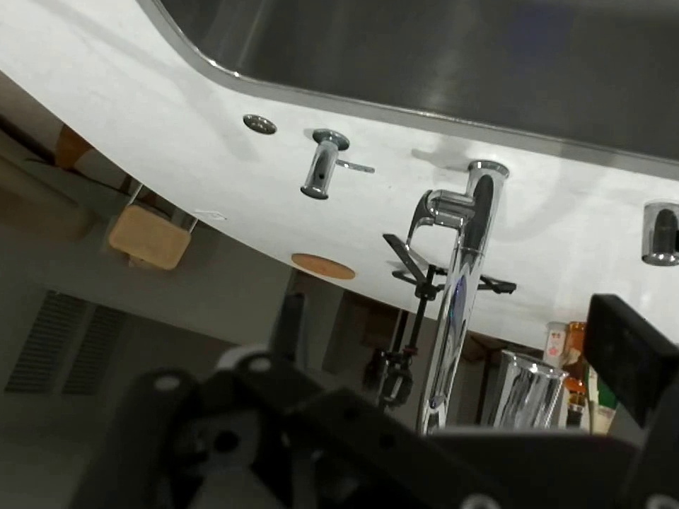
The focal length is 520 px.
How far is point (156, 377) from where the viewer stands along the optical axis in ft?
0.355

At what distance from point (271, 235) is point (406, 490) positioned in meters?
1.209

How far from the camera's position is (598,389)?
105.2cm

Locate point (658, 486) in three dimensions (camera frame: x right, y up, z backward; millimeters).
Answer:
(44, -32, -72)

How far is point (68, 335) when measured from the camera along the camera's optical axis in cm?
610.8

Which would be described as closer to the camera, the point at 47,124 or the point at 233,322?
the point at 47,124

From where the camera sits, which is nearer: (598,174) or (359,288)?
(598,174)

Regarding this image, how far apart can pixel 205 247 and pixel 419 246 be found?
162.12 inches

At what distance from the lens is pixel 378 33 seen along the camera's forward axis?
0.557 m

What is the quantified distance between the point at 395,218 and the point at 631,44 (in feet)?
1.583

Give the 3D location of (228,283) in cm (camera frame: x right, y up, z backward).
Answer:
(-102.6, -27.3, -483.4)

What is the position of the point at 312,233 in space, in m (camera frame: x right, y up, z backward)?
(-0.060, 0.046, -1.141)

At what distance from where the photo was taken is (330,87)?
2.010ft

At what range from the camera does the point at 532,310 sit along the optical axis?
1219 mm

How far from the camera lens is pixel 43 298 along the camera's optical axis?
5582mm

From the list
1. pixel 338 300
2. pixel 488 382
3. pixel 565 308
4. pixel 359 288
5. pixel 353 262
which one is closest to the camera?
pixel 565 308

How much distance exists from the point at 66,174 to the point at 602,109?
470.0cm

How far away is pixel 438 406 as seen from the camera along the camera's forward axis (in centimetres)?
53.5

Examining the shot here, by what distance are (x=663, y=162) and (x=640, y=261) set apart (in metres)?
0.288

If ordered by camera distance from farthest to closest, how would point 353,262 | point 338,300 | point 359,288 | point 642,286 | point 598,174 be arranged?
point 338,300
point 359,288
point 353,262
point 642,286
point 598,174

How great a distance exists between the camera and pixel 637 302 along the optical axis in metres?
0.958

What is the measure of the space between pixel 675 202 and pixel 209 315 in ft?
14.896

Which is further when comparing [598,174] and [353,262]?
[353,262]
